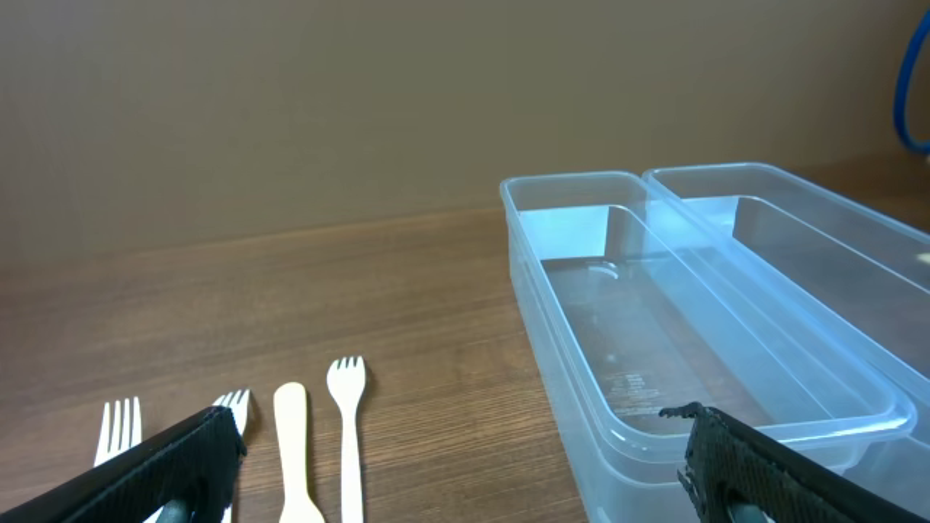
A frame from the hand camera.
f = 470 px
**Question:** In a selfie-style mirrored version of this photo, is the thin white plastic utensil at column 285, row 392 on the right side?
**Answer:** yes

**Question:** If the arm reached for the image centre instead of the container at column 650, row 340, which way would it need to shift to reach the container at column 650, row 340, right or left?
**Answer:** right

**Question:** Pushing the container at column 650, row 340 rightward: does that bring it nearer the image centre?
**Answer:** no

